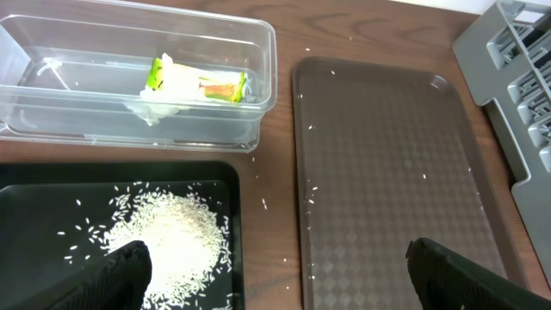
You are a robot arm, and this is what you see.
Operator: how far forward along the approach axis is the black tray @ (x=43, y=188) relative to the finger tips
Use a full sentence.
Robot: The forward distance from the fingertips along the gripper's axis to the black tray @ (x=43, y=188) is 19.2 centimeters.
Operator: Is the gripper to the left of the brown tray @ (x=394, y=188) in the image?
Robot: yes
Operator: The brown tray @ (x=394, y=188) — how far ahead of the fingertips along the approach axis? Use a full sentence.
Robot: Ignoring sideways offset, the brown tray @ (x=394, y=188) is ahead of the fingertips along the gripper's pointing direction by 26.6 centimeters.
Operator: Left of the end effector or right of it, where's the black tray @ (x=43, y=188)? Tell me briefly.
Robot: The black tray @ (x=43, y=188) is positioned to the gripper's left.
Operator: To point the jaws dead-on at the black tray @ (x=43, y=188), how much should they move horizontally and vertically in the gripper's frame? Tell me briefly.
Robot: Go 26.3 centimeters left and 9.8 centimeters down.
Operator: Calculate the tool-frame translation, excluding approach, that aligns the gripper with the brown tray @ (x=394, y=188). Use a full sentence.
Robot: It's 16.7 centimeters right and 14.4 centimeters down in the gripper's frame.
